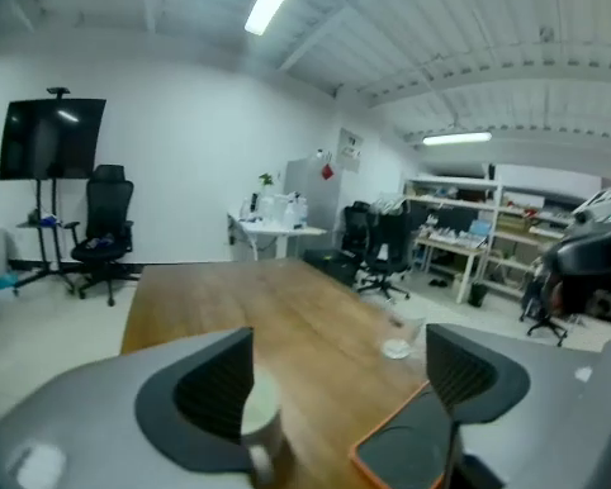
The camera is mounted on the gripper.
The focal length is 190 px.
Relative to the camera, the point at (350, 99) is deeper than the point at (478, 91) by 1.1 m.
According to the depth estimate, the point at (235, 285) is 0.6 m from the camera.
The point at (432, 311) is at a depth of 1.8 m.
